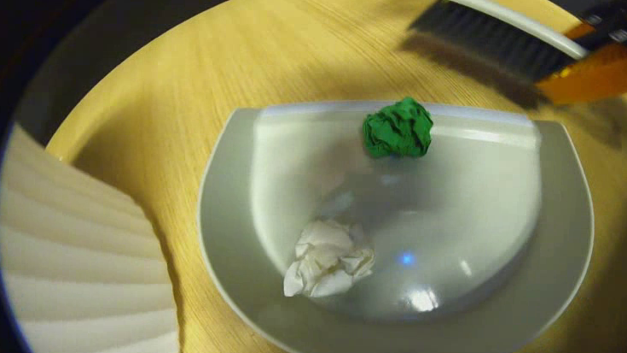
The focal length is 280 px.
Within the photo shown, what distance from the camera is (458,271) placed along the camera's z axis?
12.5 centimetres

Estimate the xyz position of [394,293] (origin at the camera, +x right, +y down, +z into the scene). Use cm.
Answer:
(4.2, 7.3, 13.0)

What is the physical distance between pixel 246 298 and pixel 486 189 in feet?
0.491

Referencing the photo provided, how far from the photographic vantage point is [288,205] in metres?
0.165

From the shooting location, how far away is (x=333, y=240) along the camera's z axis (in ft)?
0.474

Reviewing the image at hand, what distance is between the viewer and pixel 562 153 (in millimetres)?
111

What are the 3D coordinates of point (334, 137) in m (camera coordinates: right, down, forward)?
(0.012, -0.028, 0.167)

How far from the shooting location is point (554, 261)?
0.090 m

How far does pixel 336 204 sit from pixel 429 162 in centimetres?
6.2

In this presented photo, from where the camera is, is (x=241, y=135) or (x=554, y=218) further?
(x=241, y=135)

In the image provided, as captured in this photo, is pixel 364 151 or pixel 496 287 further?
pixel 364 151

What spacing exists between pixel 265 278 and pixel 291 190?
61 mm

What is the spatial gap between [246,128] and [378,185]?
9.7cm

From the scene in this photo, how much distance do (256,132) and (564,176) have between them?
0.648ft

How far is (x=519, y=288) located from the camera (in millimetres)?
98

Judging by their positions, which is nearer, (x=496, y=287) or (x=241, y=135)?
(x=496, y=287)

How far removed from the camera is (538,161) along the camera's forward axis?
0.128 m

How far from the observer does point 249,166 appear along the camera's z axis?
0.174 m

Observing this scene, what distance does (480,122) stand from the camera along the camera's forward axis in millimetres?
140

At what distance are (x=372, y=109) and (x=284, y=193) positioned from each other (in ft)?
0.261

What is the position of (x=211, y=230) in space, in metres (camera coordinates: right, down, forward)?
(-0.056, 0.029, 0.135)
